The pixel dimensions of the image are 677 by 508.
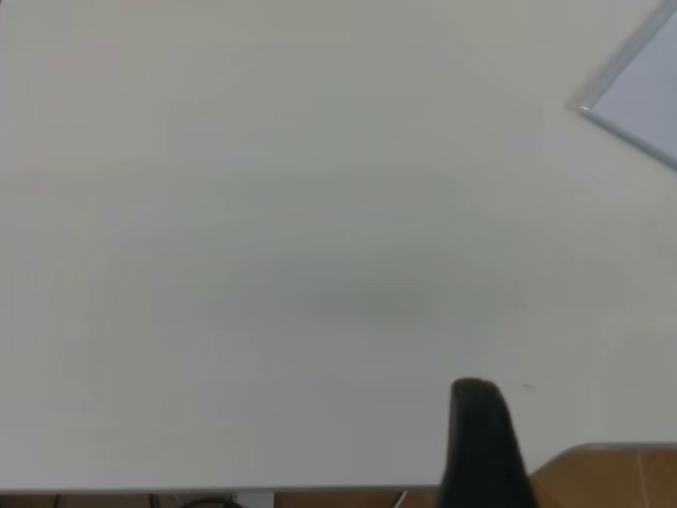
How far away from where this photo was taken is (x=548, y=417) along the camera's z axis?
452mm

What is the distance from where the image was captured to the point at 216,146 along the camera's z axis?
55.5 centimetres

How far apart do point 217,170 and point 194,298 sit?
0.338ft

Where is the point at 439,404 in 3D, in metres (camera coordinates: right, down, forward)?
(0.063, 0.095, 0.459)

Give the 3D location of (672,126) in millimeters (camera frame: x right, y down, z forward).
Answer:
(248, -95, 543)

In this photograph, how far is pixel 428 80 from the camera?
22.55 inches

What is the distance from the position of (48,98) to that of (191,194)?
147 millimetres

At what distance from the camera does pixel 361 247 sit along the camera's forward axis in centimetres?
51.2

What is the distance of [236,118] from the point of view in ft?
1.85

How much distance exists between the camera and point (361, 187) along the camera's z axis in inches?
21.01

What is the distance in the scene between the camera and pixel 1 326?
19.66 inches

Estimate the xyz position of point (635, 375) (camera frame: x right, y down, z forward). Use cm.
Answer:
(18.8, 7.7, 46.2)

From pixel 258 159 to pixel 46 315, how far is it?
0.18 metres

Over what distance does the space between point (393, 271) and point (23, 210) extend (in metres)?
0.27

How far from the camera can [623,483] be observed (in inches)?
45.76

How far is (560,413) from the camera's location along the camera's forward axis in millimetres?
452

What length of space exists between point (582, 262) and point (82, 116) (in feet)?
1.27

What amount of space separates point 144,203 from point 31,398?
15.3cm
